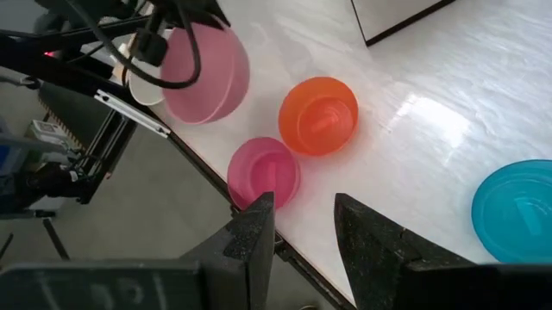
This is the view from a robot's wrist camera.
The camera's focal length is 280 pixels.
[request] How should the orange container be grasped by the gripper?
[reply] Grip it gently by its rim and keep it level while lifting.
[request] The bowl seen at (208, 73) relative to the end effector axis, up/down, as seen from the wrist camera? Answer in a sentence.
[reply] For the arm to point straight at the bowl seen at (208, 73), its up/down shift in the gripper's own frame is 1.0 in up.
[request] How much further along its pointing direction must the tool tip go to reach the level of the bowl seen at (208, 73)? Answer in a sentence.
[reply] The along-axis distance from the fingertips to the bowl seen at (208, 73) works out to 13.5 in.
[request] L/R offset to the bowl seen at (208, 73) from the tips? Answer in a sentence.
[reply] I need to move sideways to line up with the bowl seen at (208, 73), and the move is 4.6 in to the left.
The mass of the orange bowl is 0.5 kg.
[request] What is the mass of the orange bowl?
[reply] The mass of the orange bowl is 0.5 kg.
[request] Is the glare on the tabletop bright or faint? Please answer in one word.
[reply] Bright
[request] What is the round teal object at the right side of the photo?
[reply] A teal bowl or plate
